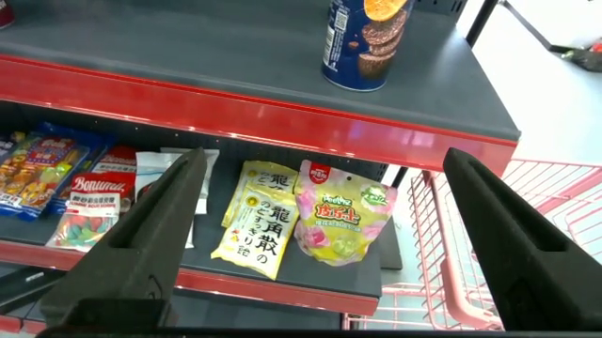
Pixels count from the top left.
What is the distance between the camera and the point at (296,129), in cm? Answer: About 27.9 cm.
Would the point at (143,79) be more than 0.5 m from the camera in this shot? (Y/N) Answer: N.
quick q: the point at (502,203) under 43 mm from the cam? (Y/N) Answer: N.
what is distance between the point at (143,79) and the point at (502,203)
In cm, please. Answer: About 28.1 cm apart.
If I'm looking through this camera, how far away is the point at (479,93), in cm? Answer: Around 31.6 cm.
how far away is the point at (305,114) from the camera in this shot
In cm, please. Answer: The camera is 27.3 cm from the point at (305,114).
